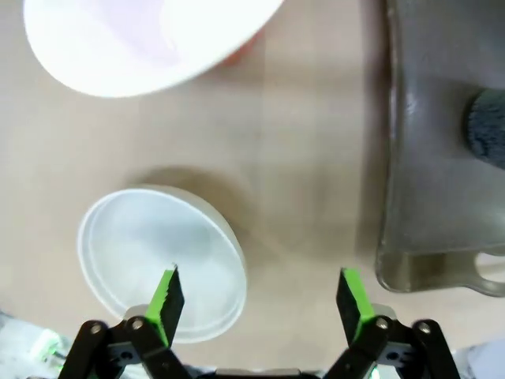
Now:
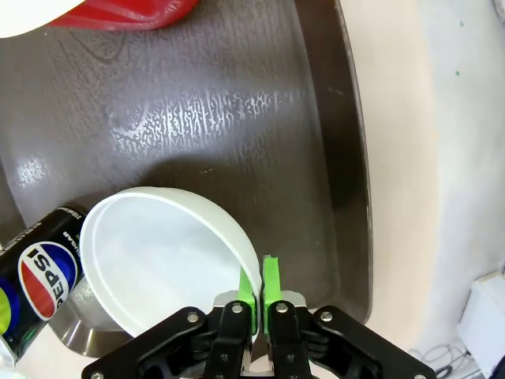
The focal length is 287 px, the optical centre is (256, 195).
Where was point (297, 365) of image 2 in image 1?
on the gripper
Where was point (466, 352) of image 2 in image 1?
out of view
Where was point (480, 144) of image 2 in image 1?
out of view
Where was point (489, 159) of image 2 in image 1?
out of view
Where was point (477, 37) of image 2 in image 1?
out of view
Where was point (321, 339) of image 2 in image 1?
on the gripper
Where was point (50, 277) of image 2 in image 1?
out of view
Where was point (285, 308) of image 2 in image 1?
on the gripper
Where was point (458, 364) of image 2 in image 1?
out of view
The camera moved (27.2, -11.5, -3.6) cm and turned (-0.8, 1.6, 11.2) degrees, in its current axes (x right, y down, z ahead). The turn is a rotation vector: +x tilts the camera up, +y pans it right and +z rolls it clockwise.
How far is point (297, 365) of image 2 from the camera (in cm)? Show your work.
In image 1: it moves with the camera, so can't triangulate
Estimated depth ≈ 7.1 cm
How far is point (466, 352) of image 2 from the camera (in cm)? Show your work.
In image 1: out of view, so can't triangulate
Estimated depth ≈ 168.6 cm
